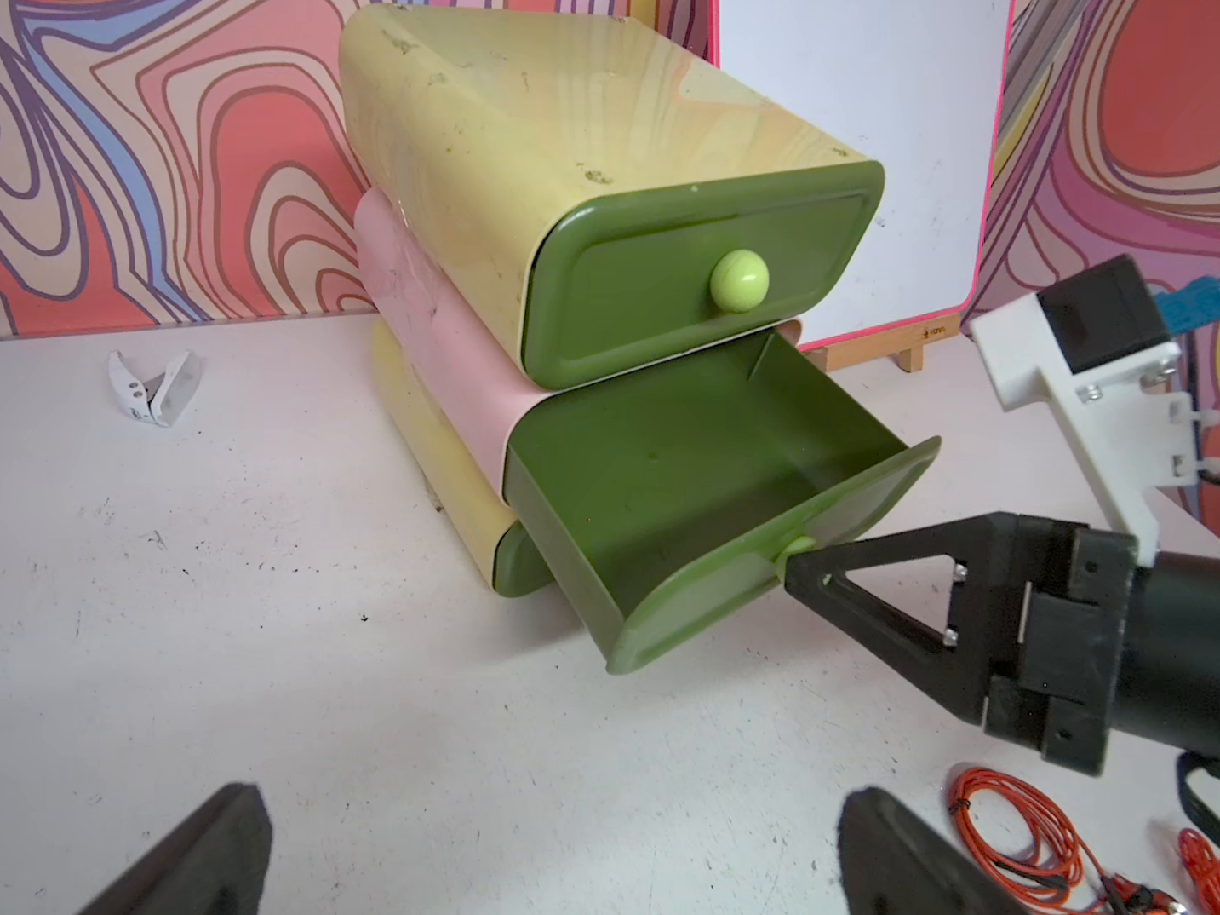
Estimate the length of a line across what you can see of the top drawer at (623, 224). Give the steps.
Physical size ≈ 24.6 cm
Edges: (339, 58), (783, 318)
Apparent size = √((783 − 339)² + (318 − 58)²) = 515 px
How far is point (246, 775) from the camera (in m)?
0.27
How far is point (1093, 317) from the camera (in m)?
0.18
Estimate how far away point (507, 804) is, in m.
0.28
